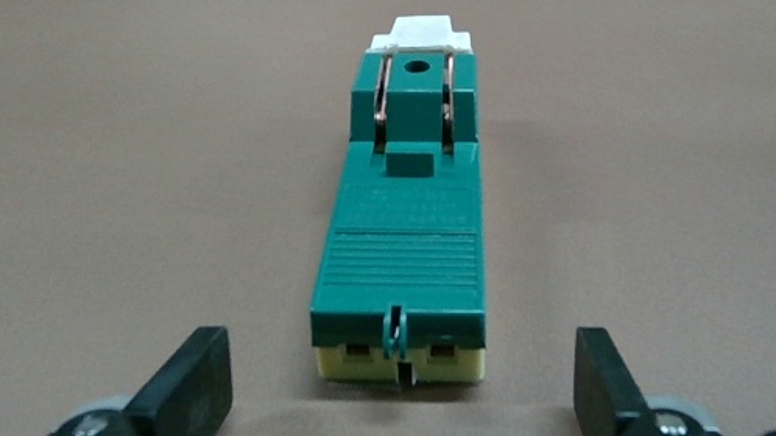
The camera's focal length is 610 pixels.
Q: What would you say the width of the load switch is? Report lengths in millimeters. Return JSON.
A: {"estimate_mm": 43}
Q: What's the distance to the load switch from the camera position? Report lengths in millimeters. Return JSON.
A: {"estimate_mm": 167}
